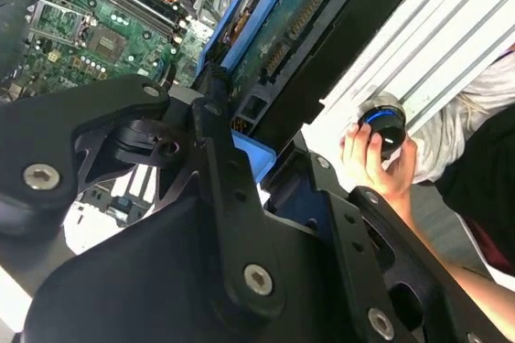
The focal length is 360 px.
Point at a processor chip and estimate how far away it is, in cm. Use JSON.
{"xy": [107, 43], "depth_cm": 46.6}
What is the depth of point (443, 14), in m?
0.448
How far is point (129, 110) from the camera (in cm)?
9.7
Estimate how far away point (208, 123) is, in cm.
10.5
